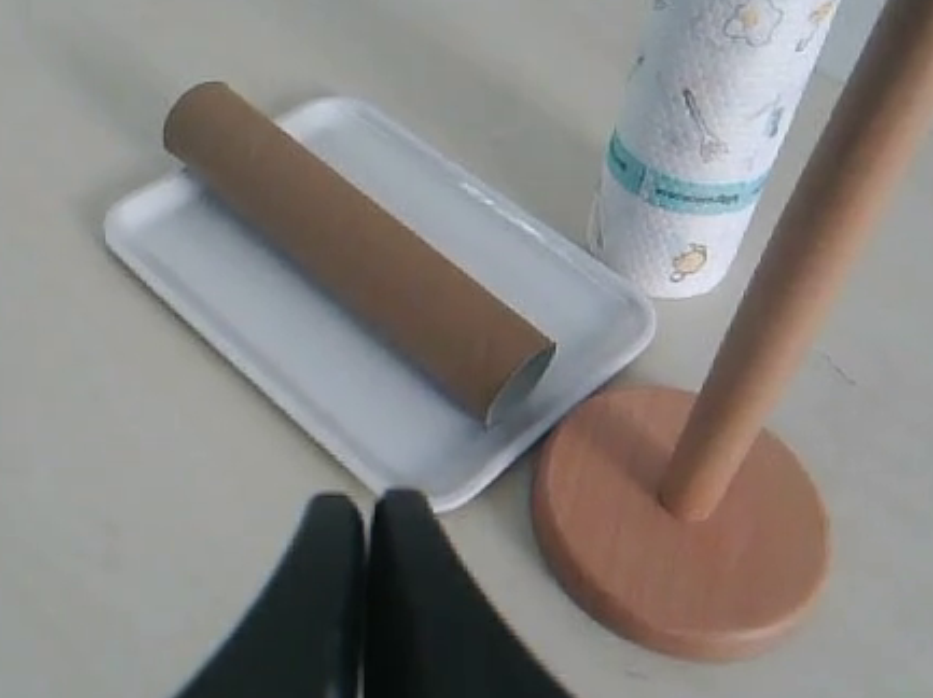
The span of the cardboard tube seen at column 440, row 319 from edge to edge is 0.051 m.
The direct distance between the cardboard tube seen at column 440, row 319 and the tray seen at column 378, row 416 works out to 0.056 m.
